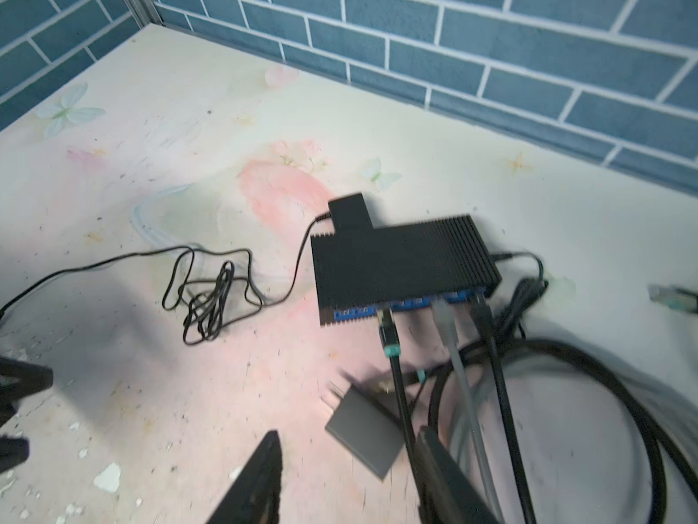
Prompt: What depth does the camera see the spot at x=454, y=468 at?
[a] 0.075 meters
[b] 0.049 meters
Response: [a] 0.075 meters

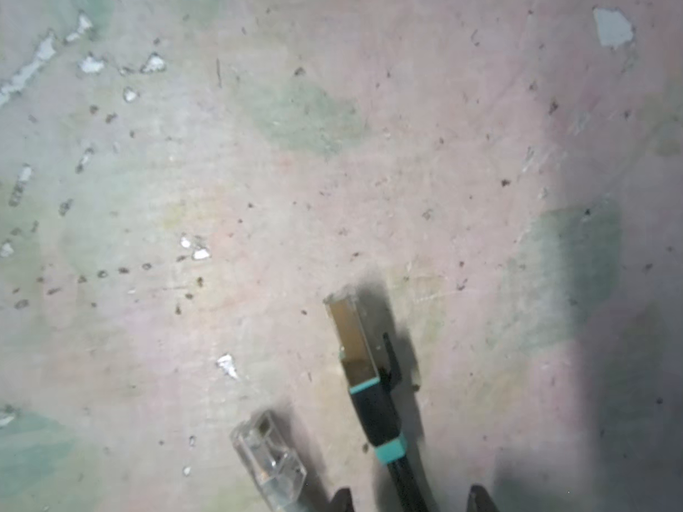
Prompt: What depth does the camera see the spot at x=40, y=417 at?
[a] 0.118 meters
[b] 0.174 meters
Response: [a] 0.118 meters

